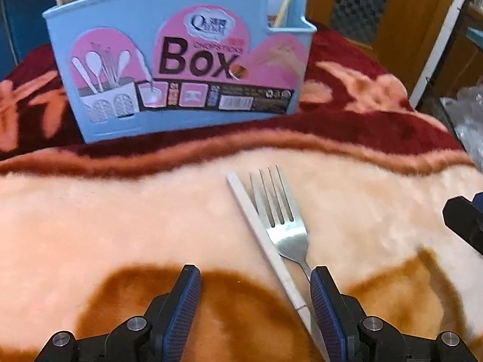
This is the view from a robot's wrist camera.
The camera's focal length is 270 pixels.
**check: width of the metal fork at pixel (279, 213) < 4 centimeters? True or false?**
True

**What is the direct line distance between the blanket at pixel (47, 233) and the blue utensil box at pixel (185, 50)? Use cm. Number only.**
14.2

